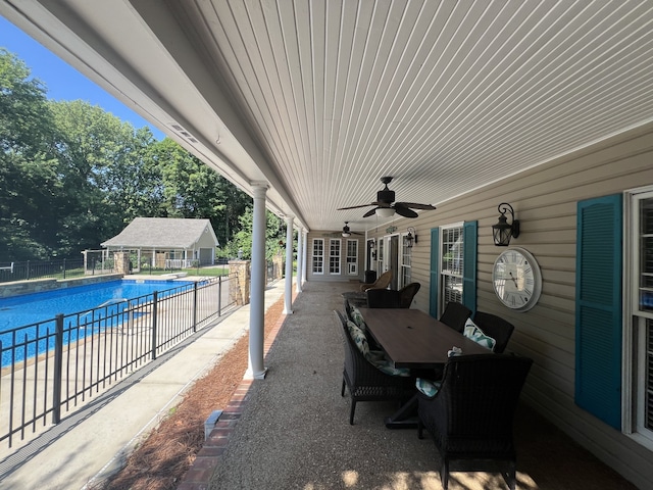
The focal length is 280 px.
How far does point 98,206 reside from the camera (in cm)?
2358

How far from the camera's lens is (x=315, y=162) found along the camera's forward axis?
3.19 metres

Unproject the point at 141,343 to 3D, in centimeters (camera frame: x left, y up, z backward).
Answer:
(260, -138, -391)

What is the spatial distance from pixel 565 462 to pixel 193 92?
3473 millimetres

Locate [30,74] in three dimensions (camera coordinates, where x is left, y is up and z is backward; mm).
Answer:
(21092, 12161, -19797)

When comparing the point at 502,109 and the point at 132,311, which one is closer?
the point at 502,109

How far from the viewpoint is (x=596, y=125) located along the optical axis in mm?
2029

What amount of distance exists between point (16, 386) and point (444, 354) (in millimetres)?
4497

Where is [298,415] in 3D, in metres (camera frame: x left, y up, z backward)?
(0.25, -1.53, -2.49)

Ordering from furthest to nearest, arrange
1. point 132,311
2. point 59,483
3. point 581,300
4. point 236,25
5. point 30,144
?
point 30,144 → point 132,311 → point 581,300 → point 59,483 → point 236,25

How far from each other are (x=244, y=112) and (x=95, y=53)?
101 centimetres

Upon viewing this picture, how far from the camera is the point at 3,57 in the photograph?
18.2 metres

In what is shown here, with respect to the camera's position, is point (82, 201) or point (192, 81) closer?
point (192, 81)

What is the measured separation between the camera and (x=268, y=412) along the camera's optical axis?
99.0 inches

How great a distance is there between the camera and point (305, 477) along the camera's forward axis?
5.99 feet

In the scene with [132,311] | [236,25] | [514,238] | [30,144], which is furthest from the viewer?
[30,144]

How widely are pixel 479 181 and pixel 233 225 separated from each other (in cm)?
2940

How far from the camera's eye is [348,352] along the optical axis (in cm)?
252

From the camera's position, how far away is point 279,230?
17.9 m

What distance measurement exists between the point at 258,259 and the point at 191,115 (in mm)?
1911

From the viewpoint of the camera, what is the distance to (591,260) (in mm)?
2260

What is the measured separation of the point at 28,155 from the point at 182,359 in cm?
2579

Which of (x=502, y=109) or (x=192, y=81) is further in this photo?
(x=502, y=109)
